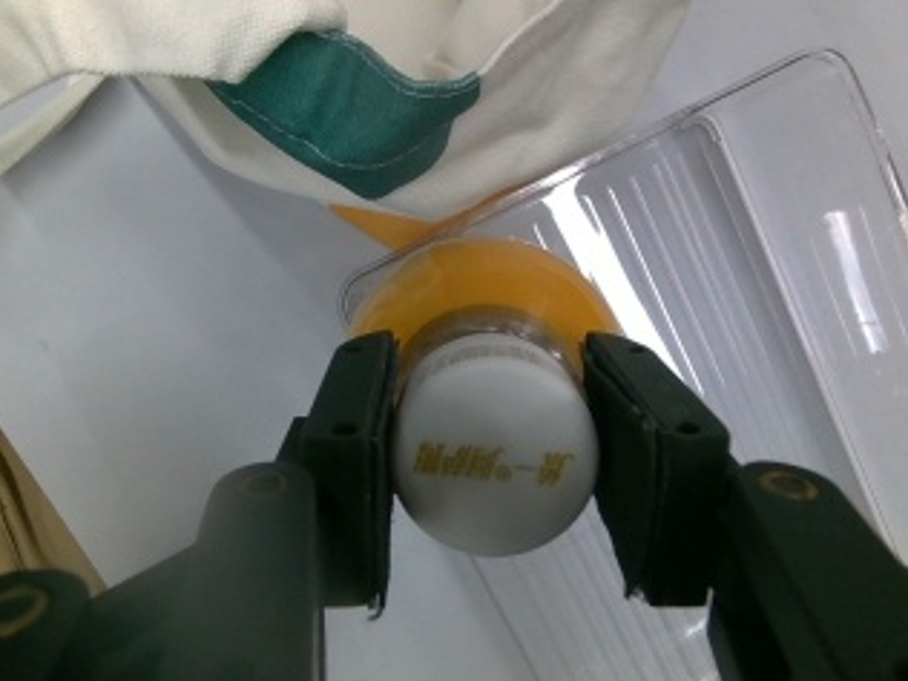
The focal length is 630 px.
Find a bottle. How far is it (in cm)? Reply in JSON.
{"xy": [489, 308], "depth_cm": 11.1}
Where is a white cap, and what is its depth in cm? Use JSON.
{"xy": [492, 461], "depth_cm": 8.6}
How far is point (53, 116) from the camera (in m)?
0.231
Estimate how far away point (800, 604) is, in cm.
5.4
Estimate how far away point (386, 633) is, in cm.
27.7
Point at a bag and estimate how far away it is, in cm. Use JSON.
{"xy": [372, 104], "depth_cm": 12.7}
